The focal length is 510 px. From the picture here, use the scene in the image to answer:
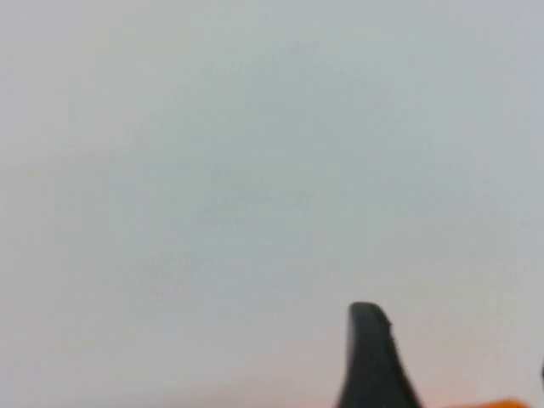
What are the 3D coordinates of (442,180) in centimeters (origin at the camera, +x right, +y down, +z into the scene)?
(8.7, -1.3, 26.4)

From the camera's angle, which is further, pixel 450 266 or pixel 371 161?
pixel 450 266

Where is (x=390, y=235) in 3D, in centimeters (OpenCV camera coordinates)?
(6.0, 1.5, 26.0)

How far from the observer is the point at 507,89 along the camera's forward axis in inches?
10.52

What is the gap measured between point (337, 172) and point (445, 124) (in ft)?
0.208

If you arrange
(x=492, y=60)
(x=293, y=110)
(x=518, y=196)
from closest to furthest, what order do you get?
(x=293, y=110)
(x=492, y=60)
(x=518, y=196)

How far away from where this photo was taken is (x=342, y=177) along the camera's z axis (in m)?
0.242

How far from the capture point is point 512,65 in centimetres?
26.4

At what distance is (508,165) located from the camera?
0.924ft

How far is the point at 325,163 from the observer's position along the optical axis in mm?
239

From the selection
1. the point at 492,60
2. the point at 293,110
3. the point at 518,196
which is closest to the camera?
the point at 293,110

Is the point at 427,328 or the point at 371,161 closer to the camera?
the point at 371,161

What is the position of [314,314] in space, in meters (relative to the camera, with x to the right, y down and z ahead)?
(0.020, 0.054, 0.253)

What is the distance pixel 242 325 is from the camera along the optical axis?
0.794 ft

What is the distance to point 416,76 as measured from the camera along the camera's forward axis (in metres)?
0.245

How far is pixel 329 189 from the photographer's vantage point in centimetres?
24.1

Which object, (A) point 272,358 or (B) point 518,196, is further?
(B) point 518,196

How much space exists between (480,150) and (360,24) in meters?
0.095

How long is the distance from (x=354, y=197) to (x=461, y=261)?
3.35 inches

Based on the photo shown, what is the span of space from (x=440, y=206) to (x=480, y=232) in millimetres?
36

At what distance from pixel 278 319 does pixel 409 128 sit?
0.368 feet

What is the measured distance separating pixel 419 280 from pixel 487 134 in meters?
0.085

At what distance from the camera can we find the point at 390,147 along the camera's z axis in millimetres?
247
